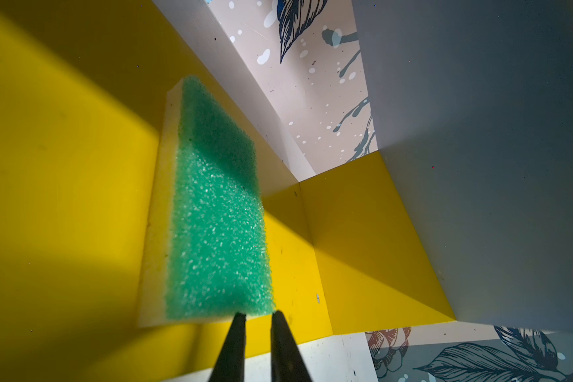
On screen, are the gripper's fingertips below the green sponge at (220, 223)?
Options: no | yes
yes
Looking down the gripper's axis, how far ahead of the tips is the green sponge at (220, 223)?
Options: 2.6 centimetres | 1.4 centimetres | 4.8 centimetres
2.6 centimetres
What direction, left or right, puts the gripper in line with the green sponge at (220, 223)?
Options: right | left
left
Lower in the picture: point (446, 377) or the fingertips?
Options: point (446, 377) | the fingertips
point (446, 377)
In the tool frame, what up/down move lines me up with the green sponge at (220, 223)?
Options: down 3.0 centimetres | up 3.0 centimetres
up 3.0 centimetres
